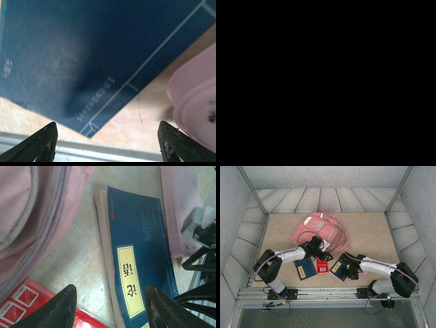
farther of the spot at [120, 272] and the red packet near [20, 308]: The spot at [120, 272]
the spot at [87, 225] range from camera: 17.1 cm
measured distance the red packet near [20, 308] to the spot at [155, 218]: 22.5 cm
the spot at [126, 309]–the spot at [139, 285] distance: 3.8 cm
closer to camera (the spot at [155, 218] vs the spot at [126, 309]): The spot at [126, 309]
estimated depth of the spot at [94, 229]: 17.5 cm
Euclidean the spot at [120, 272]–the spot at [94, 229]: 6.7 cm
